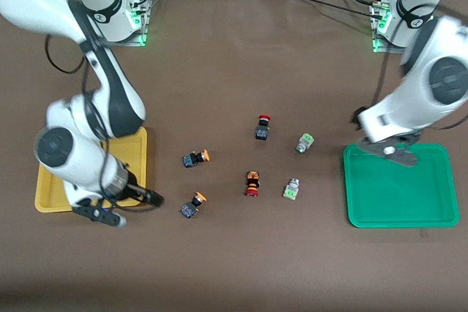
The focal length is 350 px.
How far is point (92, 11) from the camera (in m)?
1.13
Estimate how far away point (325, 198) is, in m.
1.07
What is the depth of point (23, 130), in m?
1.15
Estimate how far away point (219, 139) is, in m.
1.14
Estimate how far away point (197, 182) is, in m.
1.09
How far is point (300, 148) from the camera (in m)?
1.11
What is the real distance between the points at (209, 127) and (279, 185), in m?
0.30
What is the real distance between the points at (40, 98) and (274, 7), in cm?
88.9
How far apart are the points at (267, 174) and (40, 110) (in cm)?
79.4
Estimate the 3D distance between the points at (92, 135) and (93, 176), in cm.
7.9
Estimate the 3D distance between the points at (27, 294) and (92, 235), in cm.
23.0
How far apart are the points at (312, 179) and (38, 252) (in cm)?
84.7
